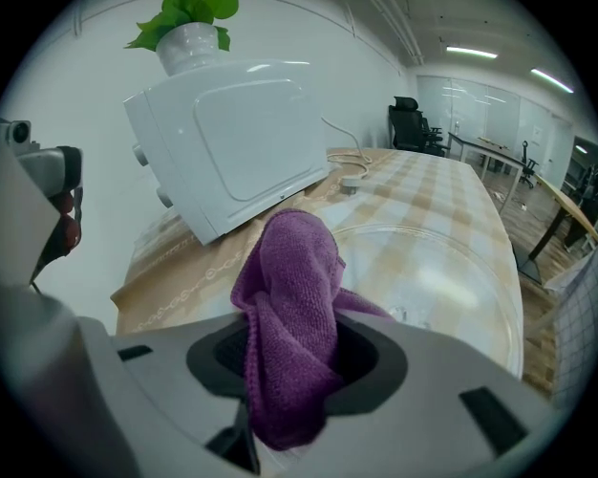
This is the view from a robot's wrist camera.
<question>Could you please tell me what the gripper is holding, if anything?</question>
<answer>The gripper is holding a bunched-up purple cloth.</answer>
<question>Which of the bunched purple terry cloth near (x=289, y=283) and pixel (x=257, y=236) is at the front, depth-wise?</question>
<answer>the bunched purple terry cloth near (x=289, y=283)</answer>
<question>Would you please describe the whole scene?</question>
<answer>A gripper holds a purple cloth above a table covered with a checked tablecloth. A white microwave-like appliance with a potted green plant on top stands on the table, next to a white wall. In the background is an office-like room with black chairs, desks, glass panels and ceiling lights.</answer>
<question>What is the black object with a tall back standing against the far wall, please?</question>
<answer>It is a black office chair.</answer>
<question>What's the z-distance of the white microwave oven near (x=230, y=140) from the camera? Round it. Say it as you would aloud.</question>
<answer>seven inches</answer>
